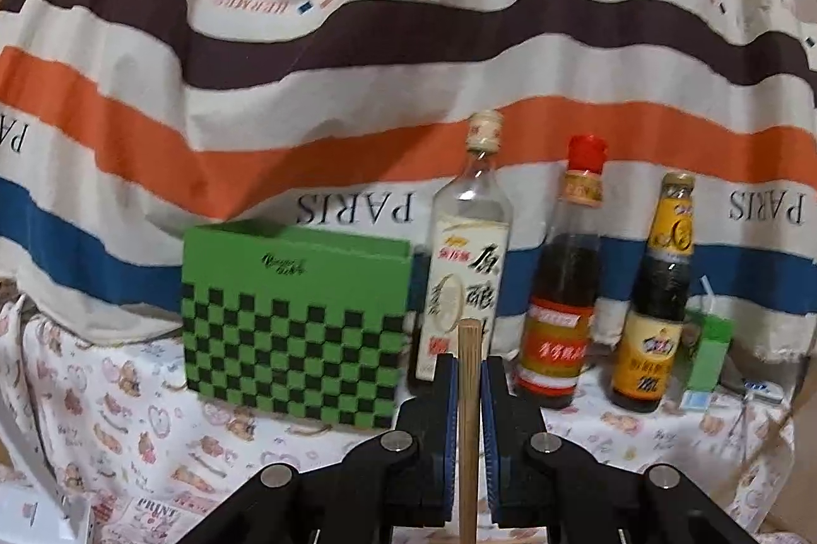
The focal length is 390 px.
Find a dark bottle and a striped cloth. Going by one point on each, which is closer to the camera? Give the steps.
Dark bottle: at (555, 335), depth ≈ 33.6 cm
Striped cloth: at (226, 31), depth ≈ 29.0 cm
Depths: 29.0 < 33.6
Closer: striped cloth
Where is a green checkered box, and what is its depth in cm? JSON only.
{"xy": [293, 316], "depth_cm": 24.8}
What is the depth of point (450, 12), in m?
0.33
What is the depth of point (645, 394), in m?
0.35
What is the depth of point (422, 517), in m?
0.06
